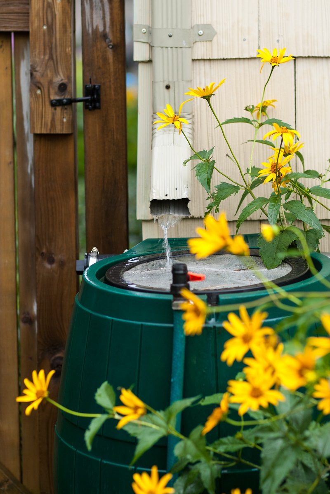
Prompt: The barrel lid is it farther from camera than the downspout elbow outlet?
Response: No.

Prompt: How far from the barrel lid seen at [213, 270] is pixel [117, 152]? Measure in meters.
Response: 0.66

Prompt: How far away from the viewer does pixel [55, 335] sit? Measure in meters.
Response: 2.07

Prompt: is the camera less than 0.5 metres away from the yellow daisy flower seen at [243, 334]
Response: No.

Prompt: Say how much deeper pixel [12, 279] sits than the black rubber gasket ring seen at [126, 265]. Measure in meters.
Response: 0.57

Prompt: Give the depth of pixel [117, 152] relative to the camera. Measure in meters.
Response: 2.03

